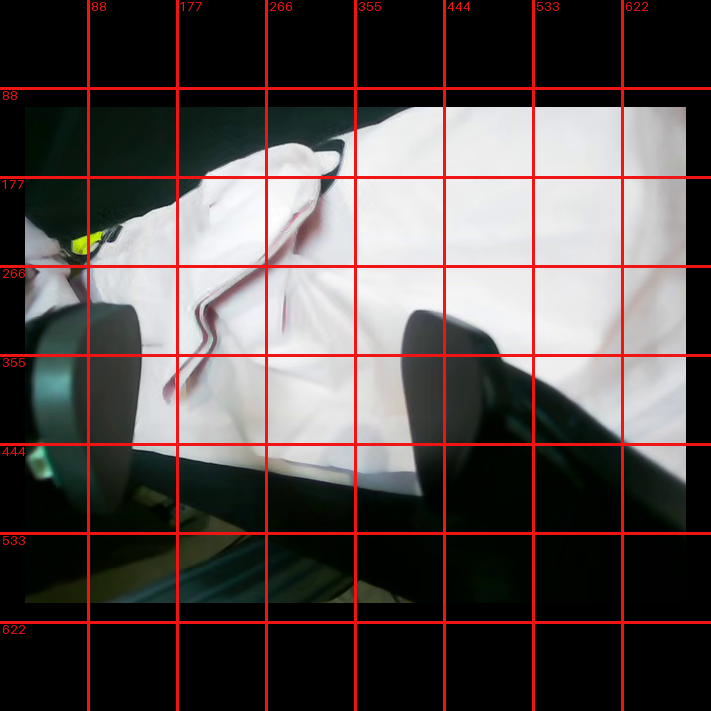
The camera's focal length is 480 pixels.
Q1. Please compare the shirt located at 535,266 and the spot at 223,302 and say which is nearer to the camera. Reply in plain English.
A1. Should be the shirt located at 535,266.

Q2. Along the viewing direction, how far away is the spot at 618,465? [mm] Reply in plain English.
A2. The spot at 618,465 sits about 66 mm away.

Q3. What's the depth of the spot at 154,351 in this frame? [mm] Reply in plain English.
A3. Maybe 317 mm.

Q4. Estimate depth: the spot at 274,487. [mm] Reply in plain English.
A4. I'd estimate 276 mm.

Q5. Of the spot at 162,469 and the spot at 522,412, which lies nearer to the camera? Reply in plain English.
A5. The spot at 522,412 sits closer.

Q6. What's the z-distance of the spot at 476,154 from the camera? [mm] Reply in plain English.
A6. Depth: 215 mm.

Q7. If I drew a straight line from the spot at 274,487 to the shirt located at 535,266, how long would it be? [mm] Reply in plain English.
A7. About 177 mm apart.

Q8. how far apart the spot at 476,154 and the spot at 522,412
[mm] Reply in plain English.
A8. roughly 168 mm

